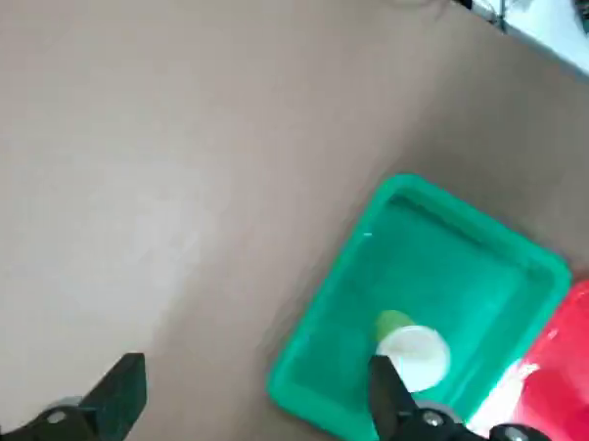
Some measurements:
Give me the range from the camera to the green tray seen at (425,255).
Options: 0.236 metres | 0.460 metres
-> 0.460 metres
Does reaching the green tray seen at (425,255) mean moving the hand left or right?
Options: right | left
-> right
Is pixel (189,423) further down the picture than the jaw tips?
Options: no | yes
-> yes
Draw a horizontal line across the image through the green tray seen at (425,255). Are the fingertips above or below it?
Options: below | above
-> below
